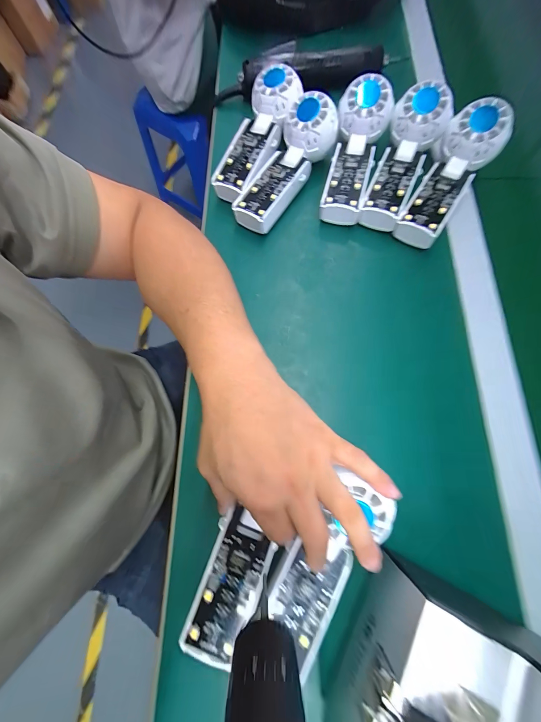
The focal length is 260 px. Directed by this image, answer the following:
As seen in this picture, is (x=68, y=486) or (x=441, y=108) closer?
(x=68, y=486)

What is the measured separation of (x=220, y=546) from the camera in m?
0.213

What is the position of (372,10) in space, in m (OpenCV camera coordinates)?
(0.173, -0.594, 0.443)

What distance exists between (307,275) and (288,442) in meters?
0.214

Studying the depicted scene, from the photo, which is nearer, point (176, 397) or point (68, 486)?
point (68, 486)

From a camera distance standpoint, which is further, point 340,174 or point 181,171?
point 181,171

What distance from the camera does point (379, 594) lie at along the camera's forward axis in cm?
19.8

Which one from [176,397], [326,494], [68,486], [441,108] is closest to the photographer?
[326,494]

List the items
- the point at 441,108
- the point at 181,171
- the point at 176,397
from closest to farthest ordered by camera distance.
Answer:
1. the point at 441,108
2. the point at 176,397
3. the point at 181,171

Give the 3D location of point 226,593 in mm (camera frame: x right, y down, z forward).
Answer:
(-35, 183, 206)

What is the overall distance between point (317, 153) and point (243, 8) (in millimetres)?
252

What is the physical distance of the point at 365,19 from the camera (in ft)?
1.494

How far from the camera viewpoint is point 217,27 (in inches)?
18.45

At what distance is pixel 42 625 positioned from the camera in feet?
0.709

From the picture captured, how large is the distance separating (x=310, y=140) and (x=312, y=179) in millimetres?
42

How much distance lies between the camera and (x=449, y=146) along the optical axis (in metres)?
0.317

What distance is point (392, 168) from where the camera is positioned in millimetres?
323

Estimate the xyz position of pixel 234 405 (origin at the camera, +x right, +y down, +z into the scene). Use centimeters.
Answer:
(-2.4, 3.0, 17.5)

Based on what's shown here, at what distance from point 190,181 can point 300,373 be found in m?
1.124

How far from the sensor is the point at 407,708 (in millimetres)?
141

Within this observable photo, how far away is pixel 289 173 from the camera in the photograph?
12.80 inches

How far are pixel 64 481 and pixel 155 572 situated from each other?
24.4 cm

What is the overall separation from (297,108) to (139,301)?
2.102 ft
